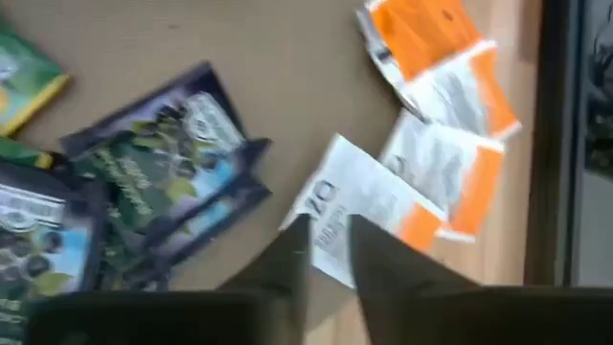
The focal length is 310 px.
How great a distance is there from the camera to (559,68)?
20.2cm

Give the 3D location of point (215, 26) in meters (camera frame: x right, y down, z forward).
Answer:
(-0.046, -0.077, 0.161)

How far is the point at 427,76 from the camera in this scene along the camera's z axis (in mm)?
178

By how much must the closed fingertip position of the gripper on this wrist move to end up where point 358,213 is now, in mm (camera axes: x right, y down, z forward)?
(18, 2, 52)

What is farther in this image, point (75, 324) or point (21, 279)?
point (21, 279)

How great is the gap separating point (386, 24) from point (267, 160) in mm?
103

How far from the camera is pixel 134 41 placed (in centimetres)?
15.1

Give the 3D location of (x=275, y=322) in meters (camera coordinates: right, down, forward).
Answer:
(-0.004, 0.020, 0.041)

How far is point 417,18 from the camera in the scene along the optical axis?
18.3 cm

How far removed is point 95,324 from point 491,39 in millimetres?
249

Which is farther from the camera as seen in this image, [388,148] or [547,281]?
[547,281]

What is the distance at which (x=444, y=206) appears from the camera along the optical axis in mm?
179

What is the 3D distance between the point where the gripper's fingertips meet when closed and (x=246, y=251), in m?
0.068

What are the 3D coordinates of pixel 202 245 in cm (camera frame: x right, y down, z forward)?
(-4.4, 3.1, 13.5)

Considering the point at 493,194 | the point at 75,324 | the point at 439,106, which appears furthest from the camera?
the point at 493,194

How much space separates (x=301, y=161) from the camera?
6.64 inches

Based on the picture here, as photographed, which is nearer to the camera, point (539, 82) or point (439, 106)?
point (439, 106)

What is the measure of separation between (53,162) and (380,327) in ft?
0.490

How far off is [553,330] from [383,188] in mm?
129

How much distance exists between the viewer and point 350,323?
0.172 metres

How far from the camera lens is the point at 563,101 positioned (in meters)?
0.199

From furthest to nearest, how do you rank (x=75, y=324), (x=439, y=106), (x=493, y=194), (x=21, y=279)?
(x=493, y=194) → (x=439, y=106) → (x=21, y=279) → (x=75, y=324)

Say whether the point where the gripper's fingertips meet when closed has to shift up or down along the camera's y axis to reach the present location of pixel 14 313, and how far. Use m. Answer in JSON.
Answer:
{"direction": "down", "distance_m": 0.037}

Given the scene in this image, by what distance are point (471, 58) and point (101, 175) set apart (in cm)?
21.1

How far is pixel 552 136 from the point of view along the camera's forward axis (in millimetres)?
201

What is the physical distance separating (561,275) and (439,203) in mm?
97

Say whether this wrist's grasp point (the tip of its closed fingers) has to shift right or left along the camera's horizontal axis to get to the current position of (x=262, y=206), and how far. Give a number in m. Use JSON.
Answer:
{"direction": "left", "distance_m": 0.032}
